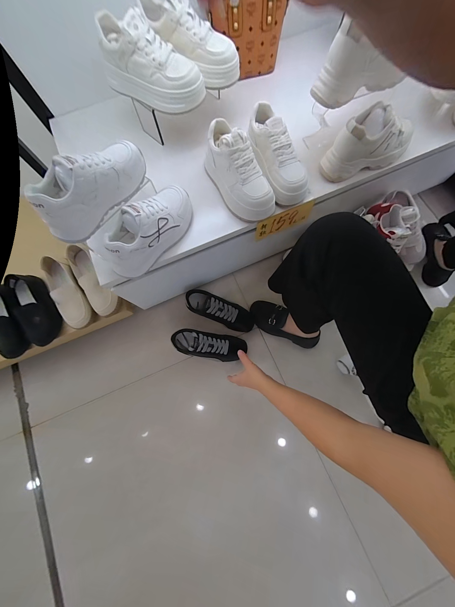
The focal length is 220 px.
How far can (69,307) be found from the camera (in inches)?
24.51

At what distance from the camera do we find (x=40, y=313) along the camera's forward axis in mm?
622

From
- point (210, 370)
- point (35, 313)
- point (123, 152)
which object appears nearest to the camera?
point (123, 152)

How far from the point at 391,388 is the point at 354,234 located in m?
0.294

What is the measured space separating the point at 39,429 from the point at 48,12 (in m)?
1.076

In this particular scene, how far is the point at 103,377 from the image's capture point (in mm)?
737

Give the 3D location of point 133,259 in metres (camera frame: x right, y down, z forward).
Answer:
(-0.196, -0.092, 0.458)

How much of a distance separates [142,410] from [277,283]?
2.352 feet

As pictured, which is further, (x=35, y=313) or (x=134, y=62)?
(x=35, y=313)

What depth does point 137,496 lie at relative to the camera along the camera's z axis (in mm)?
666

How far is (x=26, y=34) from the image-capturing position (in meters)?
0.504

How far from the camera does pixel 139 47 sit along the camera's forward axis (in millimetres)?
434

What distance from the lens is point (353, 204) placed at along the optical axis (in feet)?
2.341

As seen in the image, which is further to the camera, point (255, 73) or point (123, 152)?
point (255, 73)

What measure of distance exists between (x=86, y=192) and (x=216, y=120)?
31.9cm

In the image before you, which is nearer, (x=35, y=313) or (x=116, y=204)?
(x=116, y=204)

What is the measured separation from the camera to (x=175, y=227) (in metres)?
0.499

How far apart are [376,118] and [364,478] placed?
2.212ft

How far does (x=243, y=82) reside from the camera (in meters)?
0.661

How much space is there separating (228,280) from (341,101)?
52.9 cm

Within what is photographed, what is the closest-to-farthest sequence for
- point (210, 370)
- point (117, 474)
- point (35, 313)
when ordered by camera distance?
point (35, 313) < point (117, 474) < point (210, 370)

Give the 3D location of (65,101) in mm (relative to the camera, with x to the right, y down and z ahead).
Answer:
(-469, -583, 637)

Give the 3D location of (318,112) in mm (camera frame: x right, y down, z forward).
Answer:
(218, -461, 530)
